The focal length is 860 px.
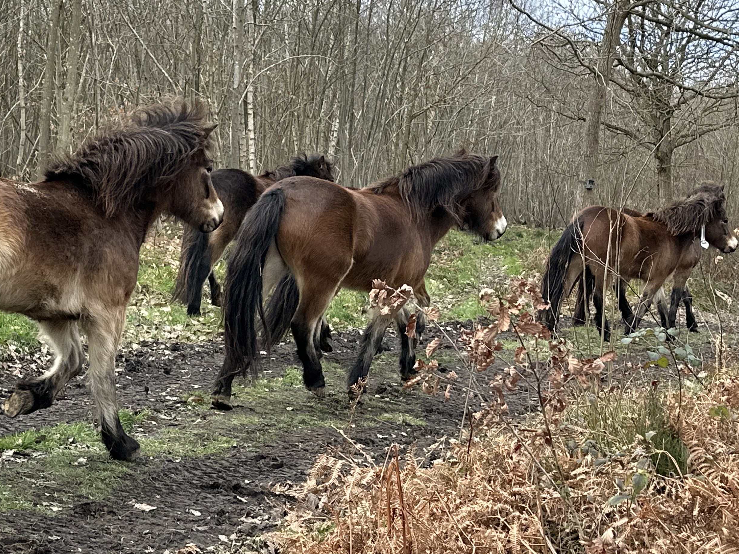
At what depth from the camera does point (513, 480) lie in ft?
14.4

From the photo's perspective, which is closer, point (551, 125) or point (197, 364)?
point (197, 364)

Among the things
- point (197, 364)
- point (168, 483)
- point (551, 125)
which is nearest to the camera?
point (168, 483)

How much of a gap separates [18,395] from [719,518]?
13.5 ft

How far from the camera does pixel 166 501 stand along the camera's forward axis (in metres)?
5.21

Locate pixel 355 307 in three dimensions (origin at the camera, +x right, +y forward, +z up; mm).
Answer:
(-225, 13412, -461)

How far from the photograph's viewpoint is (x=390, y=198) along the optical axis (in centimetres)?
929

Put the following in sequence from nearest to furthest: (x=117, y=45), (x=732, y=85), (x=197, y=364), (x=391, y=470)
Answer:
(x=391, y=470)
(x=197, y=364)
(x=732, y=85)
(x=117, y=45)

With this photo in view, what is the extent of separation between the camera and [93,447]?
6.05 m

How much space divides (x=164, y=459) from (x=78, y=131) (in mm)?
11596

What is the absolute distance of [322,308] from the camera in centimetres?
821

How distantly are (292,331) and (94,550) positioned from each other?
4.23 m

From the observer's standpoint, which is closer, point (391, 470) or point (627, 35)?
point (391, 470)

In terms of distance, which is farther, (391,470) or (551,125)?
(551,125)

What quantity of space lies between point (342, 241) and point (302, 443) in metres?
2.18

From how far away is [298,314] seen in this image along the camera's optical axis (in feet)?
26.6

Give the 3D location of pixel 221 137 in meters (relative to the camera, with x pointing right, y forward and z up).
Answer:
(-3.30, 18.94, 3.12)

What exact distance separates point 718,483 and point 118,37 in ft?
59.3

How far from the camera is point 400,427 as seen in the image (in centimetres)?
747

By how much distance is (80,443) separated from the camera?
20.0 feet

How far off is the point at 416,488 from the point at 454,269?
51.9ft

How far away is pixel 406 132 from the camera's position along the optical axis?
2483cm

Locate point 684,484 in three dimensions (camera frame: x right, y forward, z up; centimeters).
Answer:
(151, 435, -100)
